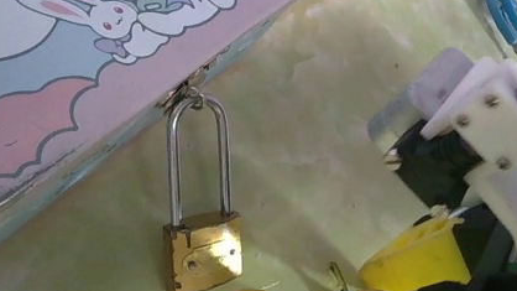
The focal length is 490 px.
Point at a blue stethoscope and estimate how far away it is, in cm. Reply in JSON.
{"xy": [511, 19], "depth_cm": 41.7}
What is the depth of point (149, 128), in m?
0.205
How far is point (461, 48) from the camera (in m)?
0.377
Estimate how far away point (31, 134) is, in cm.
10.7
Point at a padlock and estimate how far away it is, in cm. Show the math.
Location: (200, 242)
Edges: (197, 90), (204, 290)
Size in the image = √((204 - 197)² + (290 - 90)²) = 200 px
True size ≈ 7.4 cm
Distance = focal length · true size / size in the image = 490 · 7.4 / 200 = 18.1 cm
